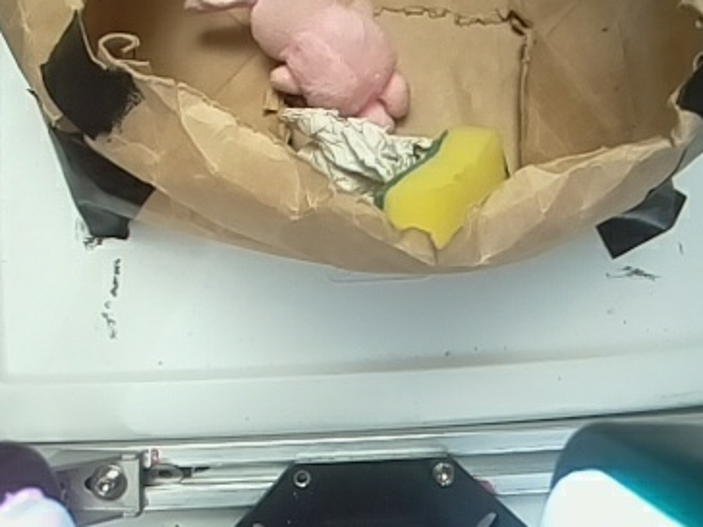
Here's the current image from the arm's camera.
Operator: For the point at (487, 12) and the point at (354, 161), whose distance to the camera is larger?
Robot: The point at (487, 12)
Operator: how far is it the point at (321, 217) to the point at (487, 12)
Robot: 18 centimetres
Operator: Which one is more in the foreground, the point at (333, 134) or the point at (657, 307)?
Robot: The point at (333, 134)
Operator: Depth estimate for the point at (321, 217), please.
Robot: 16 centimetres
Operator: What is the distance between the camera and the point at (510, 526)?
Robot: 28 centimetres
